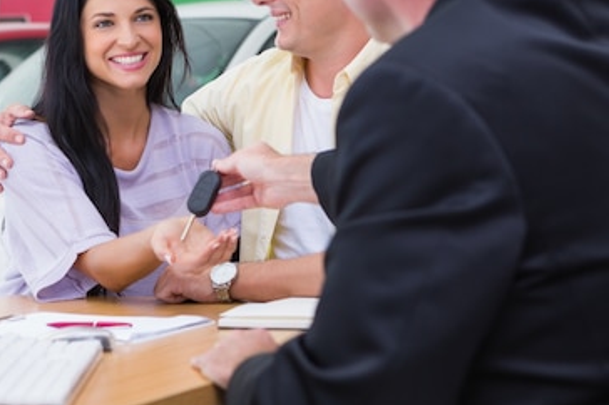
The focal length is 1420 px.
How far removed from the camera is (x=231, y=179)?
2633 millimetres

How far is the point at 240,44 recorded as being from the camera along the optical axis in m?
5.33

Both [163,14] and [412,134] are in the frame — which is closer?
[412,134]

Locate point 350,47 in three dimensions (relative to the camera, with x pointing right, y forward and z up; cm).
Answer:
(10, 299, 32)

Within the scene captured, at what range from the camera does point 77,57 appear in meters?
2.87

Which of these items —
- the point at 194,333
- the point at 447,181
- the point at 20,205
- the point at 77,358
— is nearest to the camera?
the point at 447,181

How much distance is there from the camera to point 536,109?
4.99 feet

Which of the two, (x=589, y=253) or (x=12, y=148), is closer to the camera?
(x=589, y=253)

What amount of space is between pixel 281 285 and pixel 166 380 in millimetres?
738

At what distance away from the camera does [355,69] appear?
2.89 meters

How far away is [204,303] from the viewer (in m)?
2.60

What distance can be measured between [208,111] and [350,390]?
5.86 feet

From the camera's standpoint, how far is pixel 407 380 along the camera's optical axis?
1.47 meters

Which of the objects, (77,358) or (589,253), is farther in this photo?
(77,358)

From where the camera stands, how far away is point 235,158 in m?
2.55

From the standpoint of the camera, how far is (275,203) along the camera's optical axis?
2555 mm

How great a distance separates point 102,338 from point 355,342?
682 mm

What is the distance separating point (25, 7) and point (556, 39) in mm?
17665

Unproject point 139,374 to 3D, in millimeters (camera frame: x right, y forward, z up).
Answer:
(-220, 1902, -229)

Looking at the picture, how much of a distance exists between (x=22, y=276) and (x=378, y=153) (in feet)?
4.89

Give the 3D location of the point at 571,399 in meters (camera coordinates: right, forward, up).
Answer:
(0.29, 1.57, -0.21)

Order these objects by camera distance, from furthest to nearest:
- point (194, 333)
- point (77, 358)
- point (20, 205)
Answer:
point (20, 205)
point (194, 333)
point (77, 358)

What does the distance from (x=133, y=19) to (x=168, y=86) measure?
0.70 feet
